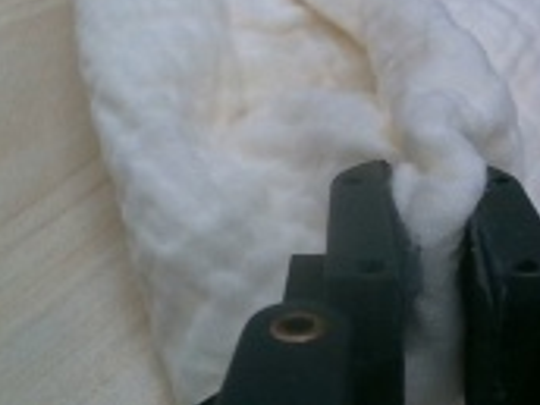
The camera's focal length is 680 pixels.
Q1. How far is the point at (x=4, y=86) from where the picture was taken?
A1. Its depth is about 0.149 m.

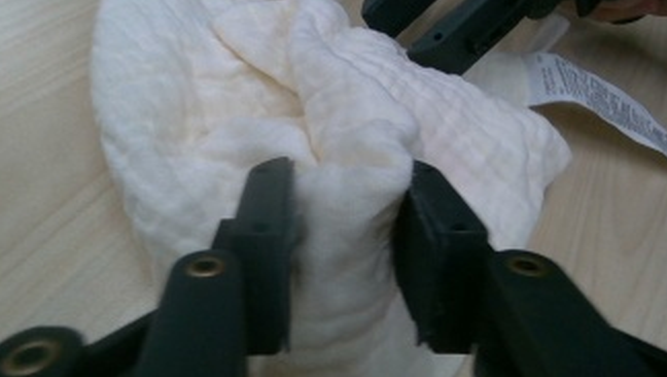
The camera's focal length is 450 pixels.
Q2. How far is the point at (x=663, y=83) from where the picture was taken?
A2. Its depth is about 0.251 m.

